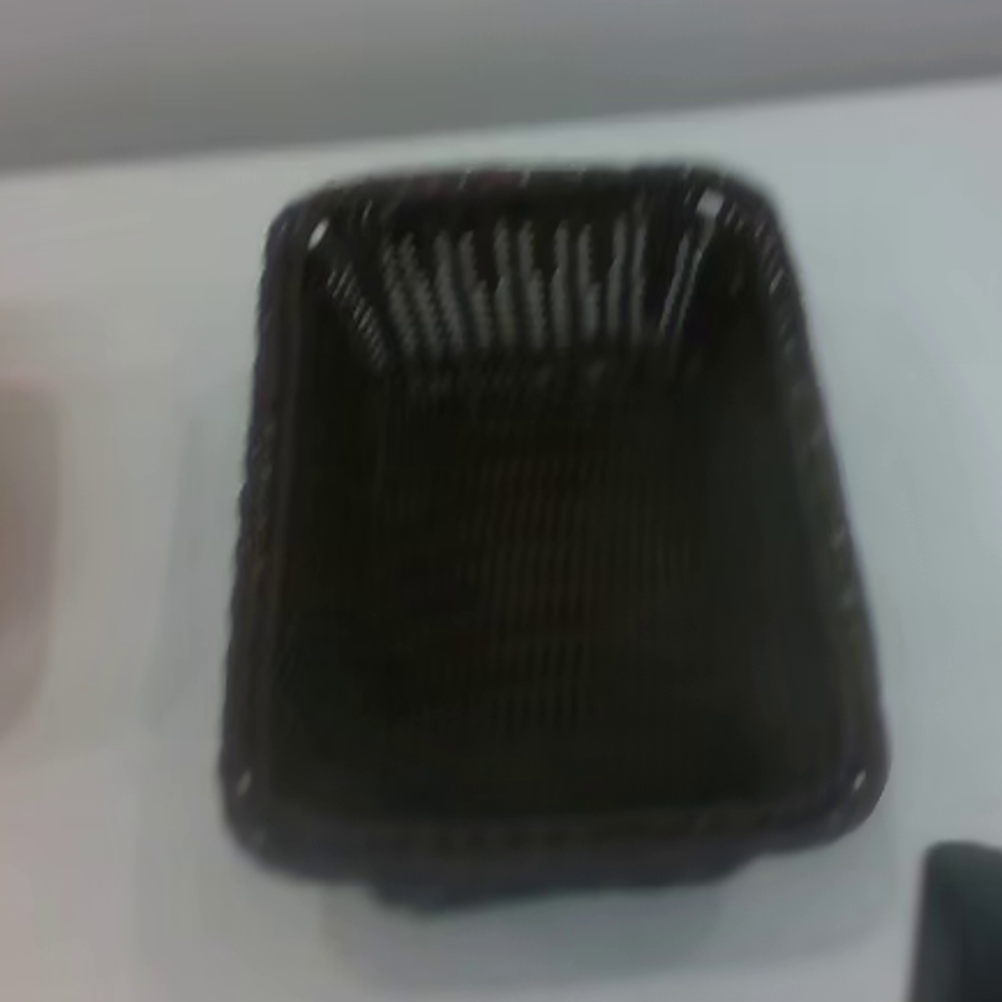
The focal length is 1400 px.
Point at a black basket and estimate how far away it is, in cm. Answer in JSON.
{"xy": [550, 647], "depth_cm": 53.1}
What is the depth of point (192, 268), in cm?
69.3
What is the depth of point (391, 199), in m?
0.561
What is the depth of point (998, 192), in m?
0.695
